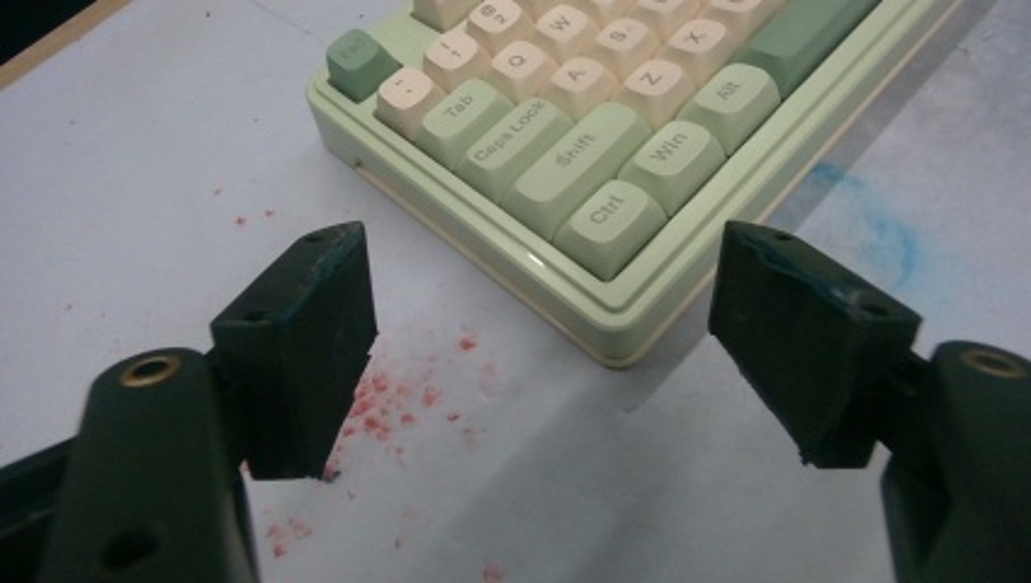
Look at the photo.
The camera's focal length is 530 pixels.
Suppose the picture is mirrored left-to-right. Is the green space bar located at column 789, row 47 then to the left or right of the Ctrl key located at column 616, row 222?
Left

Would cropping away the right half of this picture keep the green space bar located at column 789, row 47 in view?
No

Scanning upward from the bottom edge of the image, which of the green space bar located at column 789, row 47 or the Ctrl key located at column 616, row 222 do you hit last?
The green space bar

